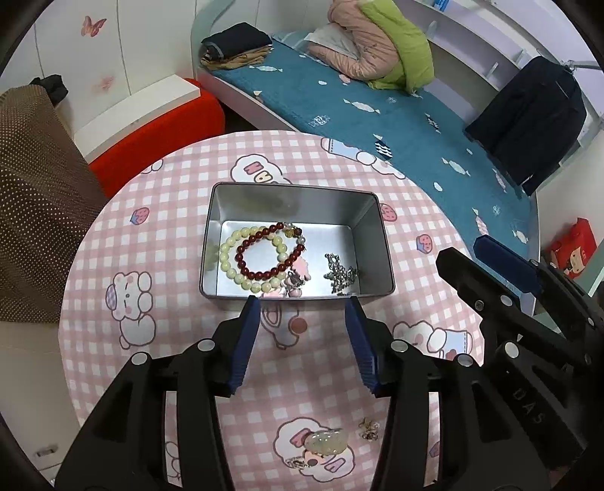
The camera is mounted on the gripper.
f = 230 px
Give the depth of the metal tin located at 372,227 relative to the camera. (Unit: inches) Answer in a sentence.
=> The camera is separated from the metal tin located at 372,227 by 8.2 inches.
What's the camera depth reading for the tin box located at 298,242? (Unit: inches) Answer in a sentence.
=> The camera is separated from the tin box located at 298,242 by 9.3 inches.
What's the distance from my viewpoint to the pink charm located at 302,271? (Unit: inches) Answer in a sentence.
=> The estimated depth of the pink charm located at 302,271 from the camera is 8.9 inches.
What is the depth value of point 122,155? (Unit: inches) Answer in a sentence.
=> From the lens, point 122,155 is about 27.3 inches away.
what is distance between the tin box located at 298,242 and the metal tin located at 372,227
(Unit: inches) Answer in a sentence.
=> The vector from the tin box located at 298,242 to the metal tin located at 372,227 has a length of 3.0 inches.
